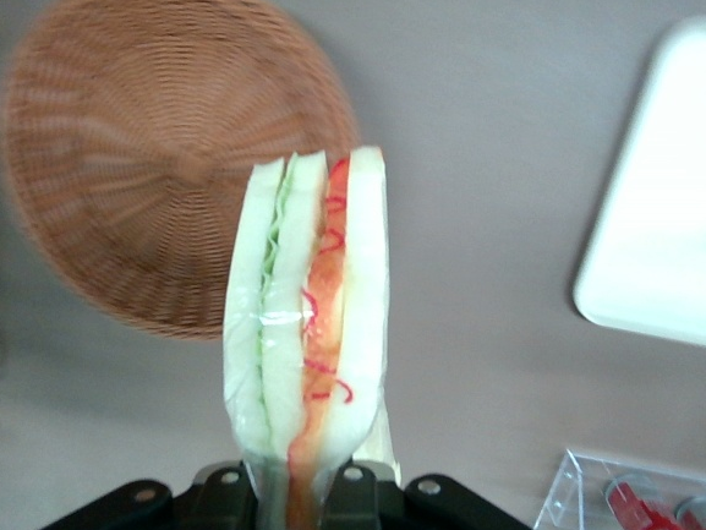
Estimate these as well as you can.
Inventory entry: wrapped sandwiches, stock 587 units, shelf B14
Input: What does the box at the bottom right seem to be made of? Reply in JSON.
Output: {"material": "clear plastic"}
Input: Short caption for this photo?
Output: Gripper holding a wrapped sandwich
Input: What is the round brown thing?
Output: A woven basket
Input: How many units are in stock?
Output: There are 587 units in stock.
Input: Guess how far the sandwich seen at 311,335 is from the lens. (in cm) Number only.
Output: 12.5
